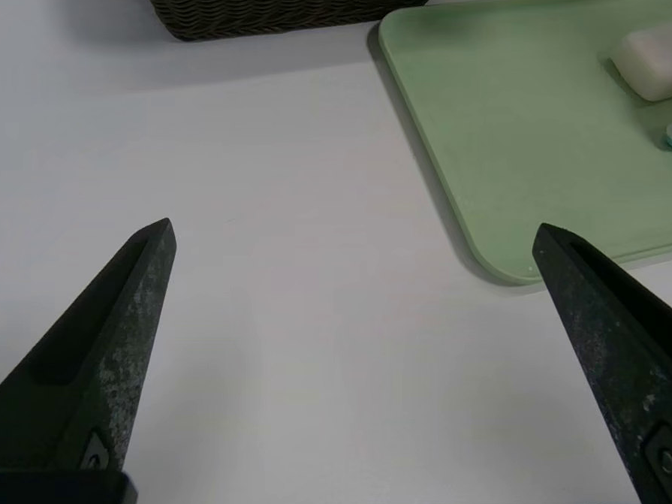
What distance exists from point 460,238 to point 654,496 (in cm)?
25.8

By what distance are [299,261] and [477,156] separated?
16.1 cm

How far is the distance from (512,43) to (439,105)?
0.364 feet

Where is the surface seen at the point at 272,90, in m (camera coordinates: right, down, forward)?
(-0.051, -0.129, 0.383)

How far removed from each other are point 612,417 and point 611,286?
2.7 centimetres

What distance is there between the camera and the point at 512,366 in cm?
29.6

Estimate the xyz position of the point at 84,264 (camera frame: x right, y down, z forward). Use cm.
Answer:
(-15.9, 0.8, 29.9)

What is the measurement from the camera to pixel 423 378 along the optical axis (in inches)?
11.31

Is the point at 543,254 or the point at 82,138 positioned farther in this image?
the point at 82,138

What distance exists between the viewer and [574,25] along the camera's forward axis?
1.489 ft

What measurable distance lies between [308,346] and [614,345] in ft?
0.690

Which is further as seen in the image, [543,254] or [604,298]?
[543,254]

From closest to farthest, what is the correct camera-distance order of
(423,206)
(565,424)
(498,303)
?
(565,424), (498,303), (423,206)

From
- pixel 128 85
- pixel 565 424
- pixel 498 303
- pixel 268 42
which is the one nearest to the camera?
pixel 565 424

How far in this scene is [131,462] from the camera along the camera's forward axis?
250 millimetres

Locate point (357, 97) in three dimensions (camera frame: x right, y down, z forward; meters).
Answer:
(0.017, -0.124, 0.389)

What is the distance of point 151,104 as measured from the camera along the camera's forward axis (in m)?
0.366

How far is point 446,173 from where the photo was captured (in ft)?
1.127

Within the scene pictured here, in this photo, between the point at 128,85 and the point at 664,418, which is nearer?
the point at 664,418

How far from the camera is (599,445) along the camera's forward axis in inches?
10.95

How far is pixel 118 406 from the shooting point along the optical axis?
8.8cm

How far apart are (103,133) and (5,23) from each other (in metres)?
0.156

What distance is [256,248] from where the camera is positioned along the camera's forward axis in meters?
0.316
